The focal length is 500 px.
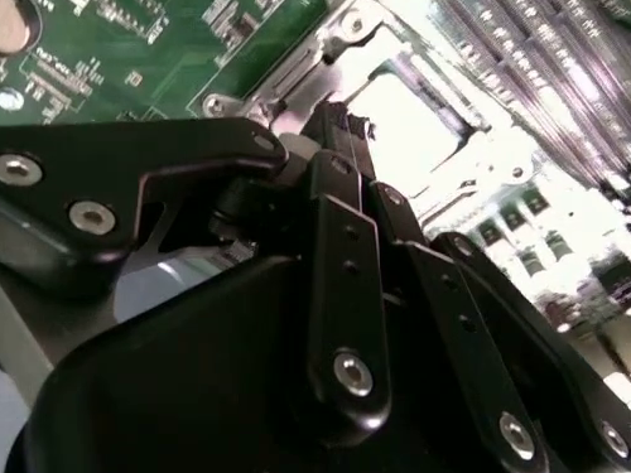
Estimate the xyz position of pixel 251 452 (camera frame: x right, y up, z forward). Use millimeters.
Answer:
(-8, -26, 61)

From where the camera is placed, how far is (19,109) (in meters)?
0.164

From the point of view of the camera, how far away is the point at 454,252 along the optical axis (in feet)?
0.406

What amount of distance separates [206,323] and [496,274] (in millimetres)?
81

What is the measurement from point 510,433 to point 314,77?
0.373ft

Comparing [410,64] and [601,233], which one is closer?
[410,64]

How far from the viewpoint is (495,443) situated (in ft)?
0.232

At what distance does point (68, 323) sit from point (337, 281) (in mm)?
41

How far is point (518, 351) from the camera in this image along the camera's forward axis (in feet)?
0.357

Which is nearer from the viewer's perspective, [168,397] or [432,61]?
[168,397]

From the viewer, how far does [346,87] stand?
15.4cm

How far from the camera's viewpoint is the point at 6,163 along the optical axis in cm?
7.2

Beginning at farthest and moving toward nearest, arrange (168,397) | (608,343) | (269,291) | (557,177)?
1. (608,343)
2. (557,177)
3. (269,291)
4. (168,397)

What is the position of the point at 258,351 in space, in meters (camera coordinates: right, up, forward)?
(-0.008, -0.017, 0.074)

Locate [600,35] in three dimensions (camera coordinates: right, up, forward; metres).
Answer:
(0.086, 0.061, 0.150)

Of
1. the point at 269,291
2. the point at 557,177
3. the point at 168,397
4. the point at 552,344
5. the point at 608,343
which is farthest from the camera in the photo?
the point at 608,343

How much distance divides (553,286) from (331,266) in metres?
0.166

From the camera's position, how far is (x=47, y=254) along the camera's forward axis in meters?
0.068

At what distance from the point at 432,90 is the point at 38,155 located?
0.398ft

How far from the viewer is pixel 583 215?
0.196 metres

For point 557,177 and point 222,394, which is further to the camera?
point 557,177

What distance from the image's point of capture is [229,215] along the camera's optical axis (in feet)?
0.371
